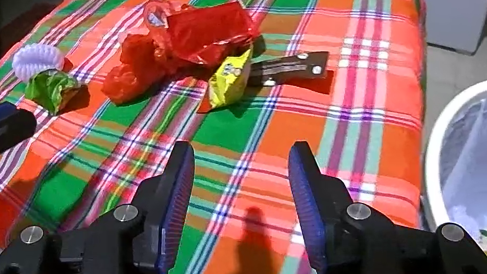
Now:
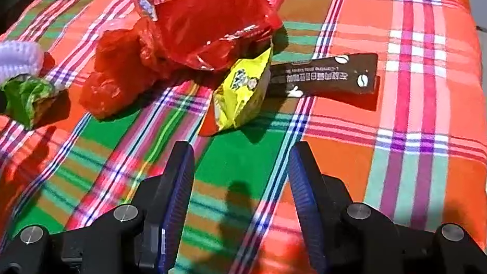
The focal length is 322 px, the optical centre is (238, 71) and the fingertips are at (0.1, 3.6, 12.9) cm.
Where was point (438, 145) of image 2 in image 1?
[375, 116]
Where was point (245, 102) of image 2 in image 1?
[231, 83]
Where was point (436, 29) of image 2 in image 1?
[382, 37]
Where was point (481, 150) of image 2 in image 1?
[411, 120]
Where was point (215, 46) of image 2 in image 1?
[210, 48]
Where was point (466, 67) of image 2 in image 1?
[404, 63]
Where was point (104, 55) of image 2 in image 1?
[128, 50]
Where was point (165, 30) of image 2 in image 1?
[173, 35]
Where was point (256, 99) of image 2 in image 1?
[239, 84]
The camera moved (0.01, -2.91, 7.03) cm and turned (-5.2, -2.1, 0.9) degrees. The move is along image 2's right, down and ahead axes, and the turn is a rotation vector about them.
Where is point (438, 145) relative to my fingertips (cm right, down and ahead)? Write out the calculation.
In image 1: (375, 116)
Lens distortion: too large to triangulate
Depth ≈ 14.8 cm
Right of the camera ≈ 10.9 cm
Down from the camera ≈ 4.0 cm
From the fingertips = (right, down, depth) - fingertips = (10.9, 4.0, 14.8) - (0.1, 3.6, 12.9) = (10.8, 0.4, 1.9) cm
Between the fingers? no
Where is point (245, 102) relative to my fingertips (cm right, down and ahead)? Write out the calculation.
In image 1: (231, 83)
Lens distortion: small
Corrected for the turn = (231, 83) rotated by (5.2, 2.1, -0.9) degrees = (243, 54)
Shift in y = 54 - 102 = -48 px
Pixels from centre = 54 - 71 = -17 px
Depth = (focal length × move down - pixels from centre × move ahead) / shift = (322 × (-2.91) - (-17) × 7.03) / (-48) = (-937.02 - (-119.51)) / (-48) = -817.51 / (-48) = 17.0 cm
Right of the camera = (x - centre x) × depth / focal length = (245 - 238) × 17.0 / 322 = 0.4 cm
Down from the camera = (y - centre y) × depth / focal length = (102 - 71) × 17.0 / 322 = 1.6 cm
From the fingertips = (right, down, depth) - fingertips = (0.4, 1.6, 17.0) - (0.1, 3.6, 12.9) = (0.3, -2.0, 4.1) cm
Between the fingers? no
